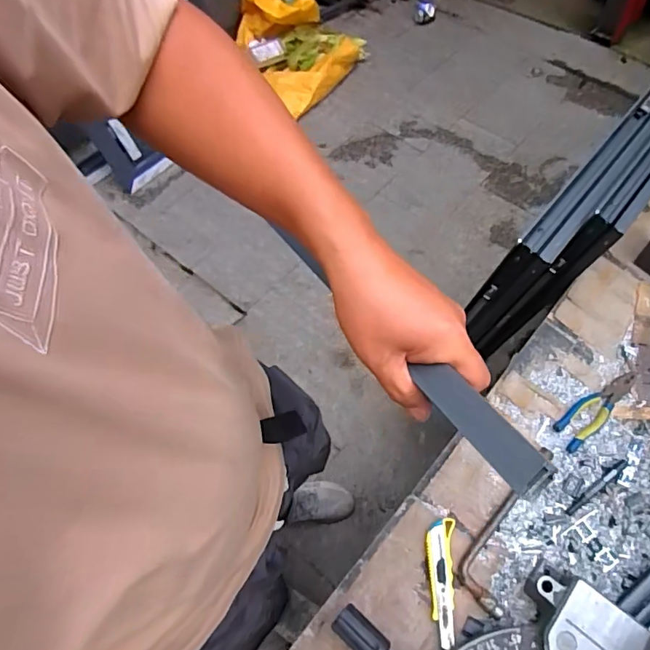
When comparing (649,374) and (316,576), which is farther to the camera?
(316,576)

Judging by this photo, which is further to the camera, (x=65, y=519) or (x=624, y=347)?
(x=624, y=347)

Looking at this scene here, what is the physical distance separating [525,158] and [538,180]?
13.2cm

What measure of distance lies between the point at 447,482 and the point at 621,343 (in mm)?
421

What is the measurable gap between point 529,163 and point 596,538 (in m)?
1.659

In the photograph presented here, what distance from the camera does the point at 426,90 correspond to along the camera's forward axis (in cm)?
217.2

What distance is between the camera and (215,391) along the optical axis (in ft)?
1.304

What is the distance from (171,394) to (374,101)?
7.101 ft

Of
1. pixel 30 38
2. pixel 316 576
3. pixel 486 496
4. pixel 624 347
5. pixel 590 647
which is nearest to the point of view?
pixel 30 38

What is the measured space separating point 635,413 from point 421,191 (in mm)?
1373

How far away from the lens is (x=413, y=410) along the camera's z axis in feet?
1.242

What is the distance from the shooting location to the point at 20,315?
24.1 centimetres

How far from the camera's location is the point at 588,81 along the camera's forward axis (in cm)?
213.6

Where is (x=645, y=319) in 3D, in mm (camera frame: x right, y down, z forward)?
(609, -11, 852)

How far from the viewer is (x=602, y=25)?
2185 millimetres

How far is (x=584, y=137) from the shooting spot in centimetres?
196.7

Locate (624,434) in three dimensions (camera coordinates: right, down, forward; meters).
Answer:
(0.506, 0.184, 0.755)

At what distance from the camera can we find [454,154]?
201.7cm

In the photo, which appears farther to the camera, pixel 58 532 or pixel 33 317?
pixel 58 532

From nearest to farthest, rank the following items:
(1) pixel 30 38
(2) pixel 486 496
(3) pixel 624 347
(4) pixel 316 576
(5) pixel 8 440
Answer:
1. (5) pixel 8 440
2. (1) pixel 30 38
3. (2) pixel 486 496
4. (3) pixel 624 347
5. (4) pixel 316 576

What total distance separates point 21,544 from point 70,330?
0.105 meters

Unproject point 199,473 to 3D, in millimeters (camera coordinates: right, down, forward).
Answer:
(-86, 106, 359)

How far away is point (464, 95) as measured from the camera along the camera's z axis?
214.1cm
